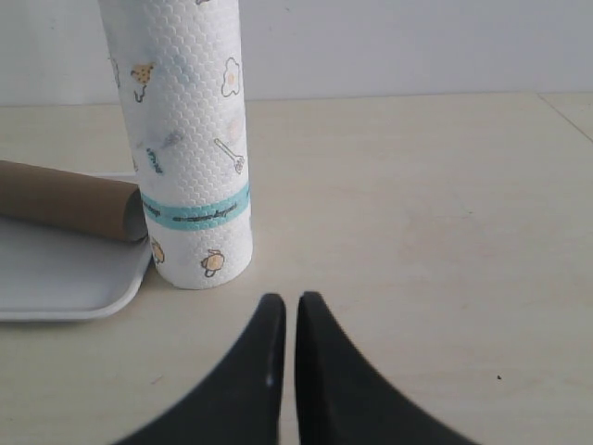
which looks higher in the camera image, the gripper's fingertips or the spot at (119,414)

The gripper's fingertips are higher in the camera image.

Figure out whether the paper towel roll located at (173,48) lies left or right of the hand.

The paper towel roll located at (173,48) is positioned to the gripper's left.

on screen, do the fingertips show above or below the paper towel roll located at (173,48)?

In the image, the fingertips are below the paper towel roll located at (173,48).

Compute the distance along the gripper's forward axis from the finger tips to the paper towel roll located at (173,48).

Counting only the direction the gripper points, the paper towel roll located at (173,48) is ahead of the jaw tips by 17.7 centimetres.

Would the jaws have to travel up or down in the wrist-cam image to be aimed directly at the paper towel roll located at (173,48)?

To aim directly at the paper towel roll located at (173,48), the end effector must shift, in its own camera frame, up.

